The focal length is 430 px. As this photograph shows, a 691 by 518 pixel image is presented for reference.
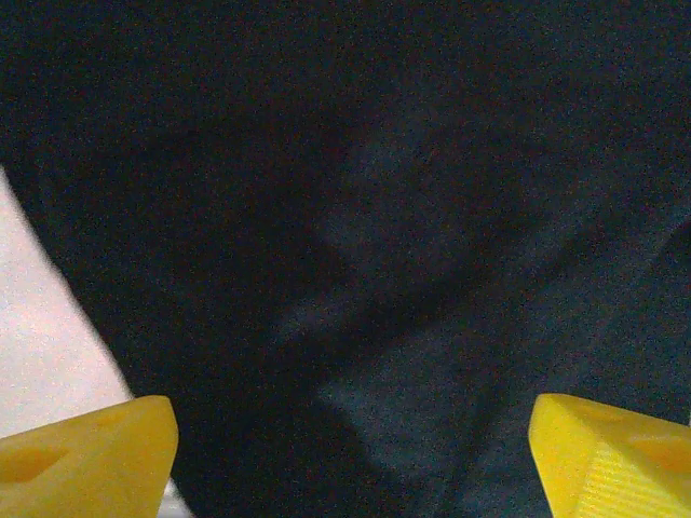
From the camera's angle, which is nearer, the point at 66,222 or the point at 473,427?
the point at 66,222

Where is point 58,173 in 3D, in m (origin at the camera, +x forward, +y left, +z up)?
(0.121, 0.083, 0.025)

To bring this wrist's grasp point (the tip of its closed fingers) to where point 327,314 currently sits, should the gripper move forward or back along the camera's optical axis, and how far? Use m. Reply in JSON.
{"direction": "forward", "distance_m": 0.044}

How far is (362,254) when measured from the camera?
0.134 meters

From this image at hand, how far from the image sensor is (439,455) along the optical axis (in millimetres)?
160

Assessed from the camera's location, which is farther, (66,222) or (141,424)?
(66,222)

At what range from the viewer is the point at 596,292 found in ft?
0.485

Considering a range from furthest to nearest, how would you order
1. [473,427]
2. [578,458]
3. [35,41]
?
[473,427], [35,41], [578,458]

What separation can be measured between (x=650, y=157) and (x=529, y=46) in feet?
0.182

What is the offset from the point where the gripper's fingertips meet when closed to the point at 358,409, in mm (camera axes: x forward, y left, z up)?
(57, -3, -19)

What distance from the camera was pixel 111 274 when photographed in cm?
12.9

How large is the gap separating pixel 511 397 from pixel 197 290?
0.384ft

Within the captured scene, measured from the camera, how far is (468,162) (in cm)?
13.2

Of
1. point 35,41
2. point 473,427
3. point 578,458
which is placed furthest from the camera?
point 473,427

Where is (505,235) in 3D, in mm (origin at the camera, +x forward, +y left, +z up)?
(139, -52, 7)

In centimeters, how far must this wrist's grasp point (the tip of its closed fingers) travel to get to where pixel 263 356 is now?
5.5

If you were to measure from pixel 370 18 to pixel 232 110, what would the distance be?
0.046 metres

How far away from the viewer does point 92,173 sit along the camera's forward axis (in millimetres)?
123

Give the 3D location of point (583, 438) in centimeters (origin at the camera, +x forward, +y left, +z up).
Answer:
(7.4, -4.2, -3.2)

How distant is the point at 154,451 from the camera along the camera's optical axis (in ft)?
0.280

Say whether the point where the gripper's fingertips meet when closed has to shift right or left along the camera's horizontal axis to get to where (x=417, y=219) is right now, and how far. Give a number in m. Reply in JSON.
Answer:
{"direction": "right", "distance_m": 0.021}

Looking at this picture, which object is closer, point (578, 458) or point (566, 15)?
point (578, 458)

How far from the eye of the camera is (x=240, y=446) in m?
0.149

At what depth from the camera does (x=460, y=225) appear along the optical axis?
13.6 centimetres

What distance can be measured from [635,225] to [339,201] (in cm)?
10.1

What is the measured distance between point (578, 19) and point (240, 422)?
16.6 centimetres
